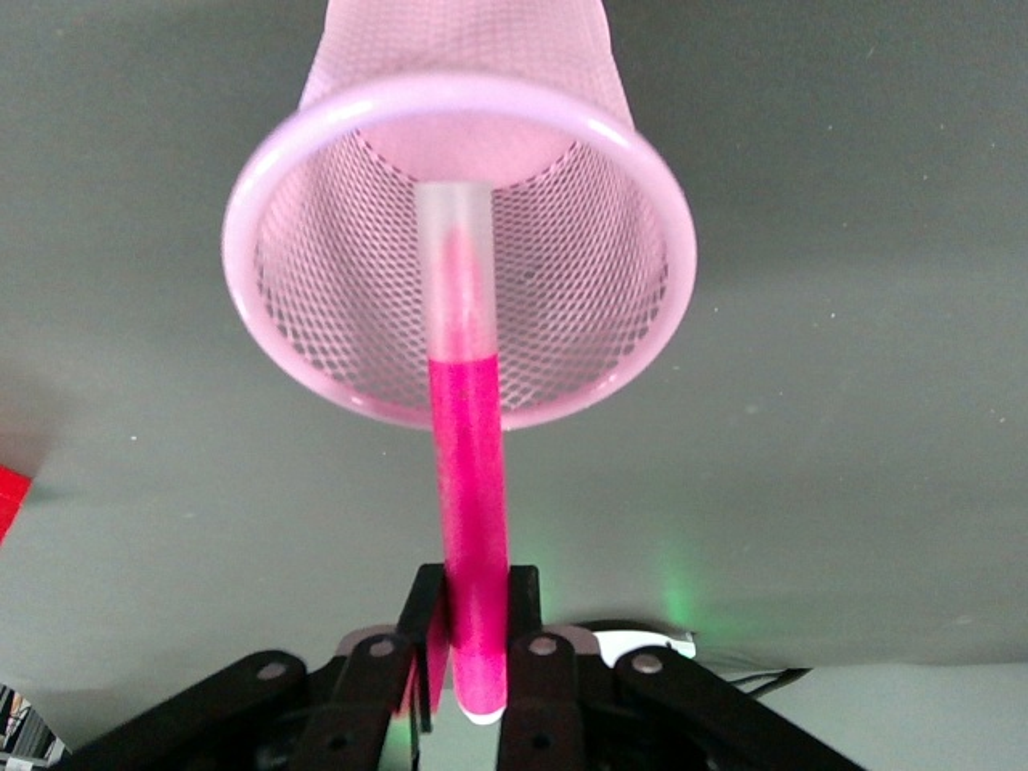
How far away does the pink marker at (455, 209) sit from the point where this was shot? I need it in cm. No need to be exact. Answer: 12 centimetres.
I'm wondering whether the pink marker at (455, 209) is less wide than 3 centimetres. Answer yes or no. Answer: Yes.
